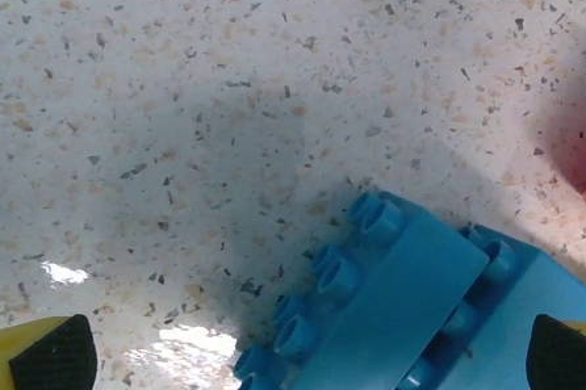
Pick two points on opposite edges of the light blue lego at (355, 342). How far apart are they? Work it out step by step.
True size ~ 3.5 cm
Edge pixels: (291, 295), (416, 387)
Size in the image = sqrt((416 - 291)**2 + (387 - 295)**2) = 155 px
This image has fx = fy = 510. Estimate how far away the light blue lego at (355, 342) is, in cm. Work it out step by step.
Depth = focal length * true size / size in the image = 510 * 3.5 / 155 = 11.5 cm
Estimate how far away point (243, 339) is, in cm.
13.5
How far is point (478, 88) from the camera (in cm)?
13.9
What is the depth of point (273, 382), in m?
0.114
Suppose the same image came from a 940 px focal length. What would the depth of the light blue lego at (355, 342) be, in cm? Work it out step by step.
Depth = focal length * true size / size in the image = 940 * 3.5 / 155 = 21.2 cm
